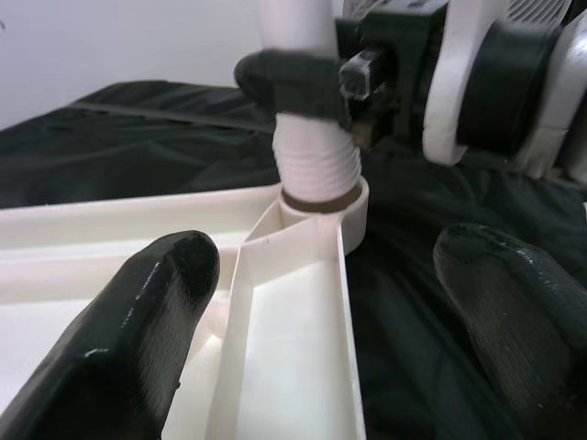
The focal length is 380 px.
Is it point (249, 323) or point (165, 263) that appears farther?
point (249, 323)

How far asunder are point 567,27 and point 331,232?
0.137m

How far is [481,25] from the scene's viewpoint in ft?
0.376

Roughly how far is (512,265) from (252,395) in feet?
0.425

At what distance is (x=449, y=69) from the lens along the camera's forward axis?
4.68 inches

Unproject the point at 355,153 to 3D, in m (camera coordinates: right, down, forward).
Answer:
(0.032, -0.037, 0.206)

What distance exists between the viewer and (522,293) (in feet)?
0.222

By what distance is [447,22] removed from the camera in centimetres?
11.7

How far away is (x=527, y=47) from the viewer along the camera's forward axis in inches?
4.43

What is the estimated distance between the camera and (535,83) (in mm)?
112

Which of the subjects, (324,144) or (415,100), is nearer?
(415,100)

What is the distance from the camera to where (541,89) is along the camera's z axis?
4.49 inches

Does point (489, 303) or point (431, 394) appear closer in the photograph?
point (489, 303)

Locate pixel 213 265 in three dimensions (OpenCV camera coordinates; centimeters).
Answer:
(-2.2, 1.2, 9.5)

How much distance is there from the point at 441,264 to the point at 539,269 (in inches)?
1.22

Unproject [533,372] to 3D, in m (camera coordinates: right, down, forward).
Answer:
(0.041, 0.027, 0.064)

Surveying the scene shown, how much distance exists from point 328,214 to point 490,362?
143 mm

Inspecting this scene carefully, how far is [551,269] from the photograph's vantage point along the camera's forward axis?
6.8 cm

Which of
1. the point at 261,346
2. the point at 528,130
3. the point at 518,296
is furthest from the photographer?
the point at 261,346

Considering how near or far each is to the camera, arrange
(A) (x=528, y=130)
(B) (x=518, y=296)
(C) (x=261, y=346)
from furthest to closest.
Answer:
(C) (x=261, y=346) > (A) (x=528, y=130) > (B) (x=518, y=296)

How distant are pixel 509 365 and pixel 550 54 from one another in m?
0.096

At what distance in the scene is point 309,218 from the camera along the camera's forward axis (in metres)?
0.212
